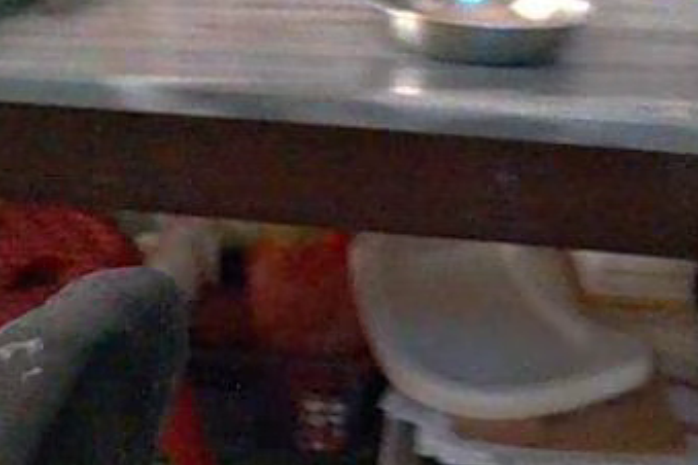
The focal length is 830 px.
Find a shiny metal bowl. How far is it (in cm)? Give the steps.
Pixel: (534, 25)
Edges: (382, 11), (573, 28)
Size in the image = √((573 − 382)² + (28 − 11)²) = 192 px
True size ≈ 10.5 cm
Depth = focal length × true size / size in the image = 830 × 10.5 / 192 = 45.4 cm
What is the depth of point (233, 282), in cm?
99.1
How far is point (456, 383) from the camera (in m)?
0.82
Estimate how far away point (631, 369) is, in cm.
84.9
